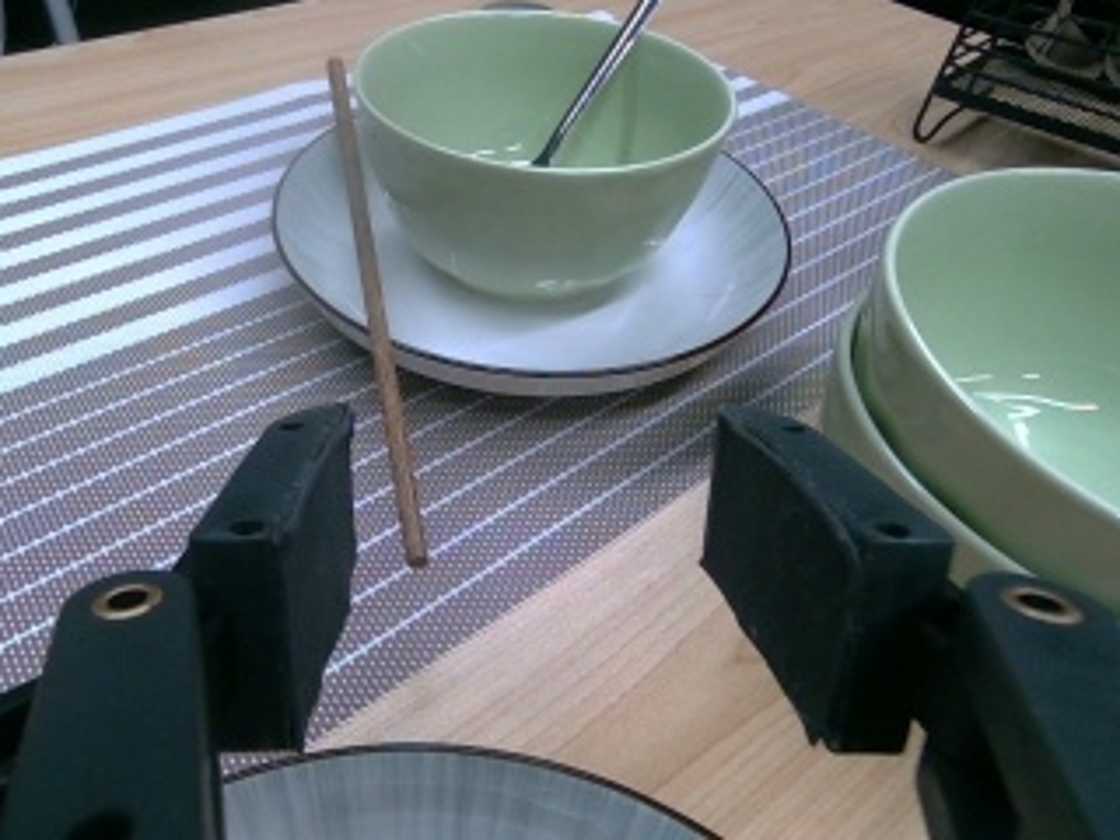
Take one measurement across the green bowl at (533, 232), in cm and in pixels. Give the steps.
Actual span ≈ 10.3 cm
Opposite edges: (365, 154), (715, 154)
Span in pixels = 715 - 365 = 350 px
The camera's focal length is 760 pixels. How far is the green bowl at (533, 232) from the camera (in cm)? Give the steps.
Distance from the camera = focal length * actual span / span in pixels = 760 * 10.3 / 350 = 22.4 cm
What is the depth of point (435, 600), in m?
0.196
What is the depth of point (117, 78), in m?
0.394
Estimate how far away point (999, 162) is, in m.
0.375
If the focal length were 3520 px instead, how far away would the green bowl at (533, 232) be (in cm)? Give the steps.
Distance from the camera = focal length * actual span / span in pixels = 3520 * 10.3 / 350 = 103.6 cm
